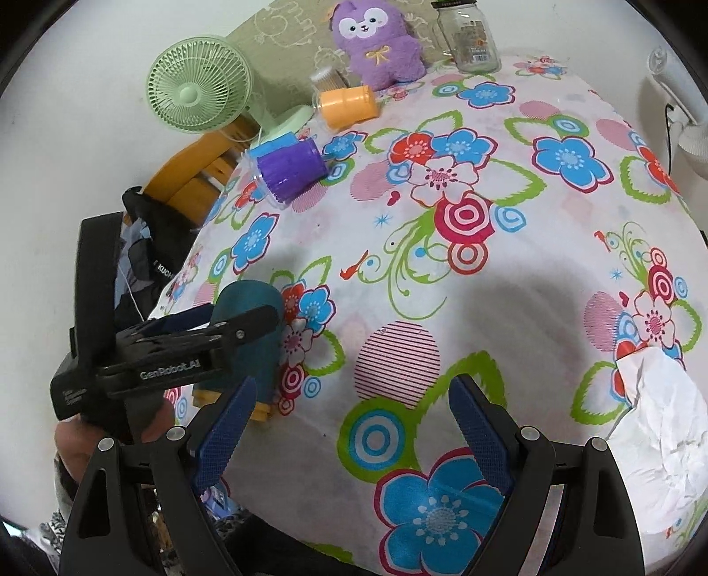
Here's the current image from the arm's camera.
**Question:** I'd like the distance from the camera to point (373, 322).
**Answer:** Around 0.193 m.

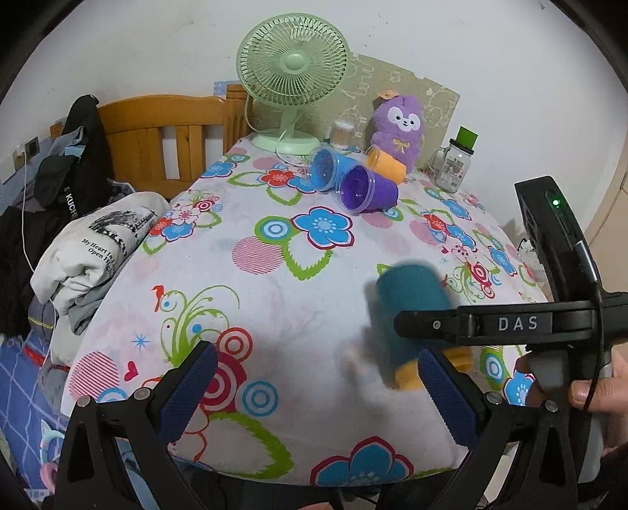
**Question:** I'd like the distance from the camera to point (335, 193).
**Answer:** Around 0.395 m.

